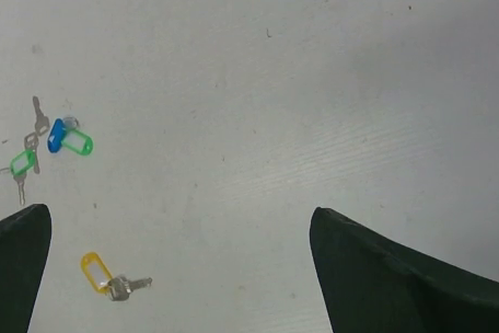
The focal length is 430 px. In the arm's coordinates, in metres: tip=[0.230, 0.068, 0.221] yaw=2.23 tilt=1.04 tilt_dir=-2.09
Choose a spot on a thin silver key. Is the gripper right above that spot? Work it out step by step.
Thin silver key: pixel (31, 140)
Going straight down, the gripper lands at: (338, 197)
Offset right in the picture ≈ -0.373 m
Offset up in the picture ≈ 0.064 m
Picture right, in the arm's axes = (cos(yaw), sin(yaw)) = (cos(2.23), sin(2.23)) = (-0.612, 0.790)
Picture up, in the arm's axes = (-sin(yaw), cos(yaw)) = (-0.790, -0.612)
Move = offset right × picture right + offset up × picture up = -0.373 × (-0.612, 0.790) + 0.064 × (-0.790, -0.612) = (0.178, -0.334) m
Goal = tip + move = (0.230, 0.068) + (0.178, -0.334) = (0.408, -0.266) m
Length of the move = √(0.178² + (-0.334)²) = 0.378 m
Lined up (within 0.02 m)? 0.378 ≥ 0.02, so no
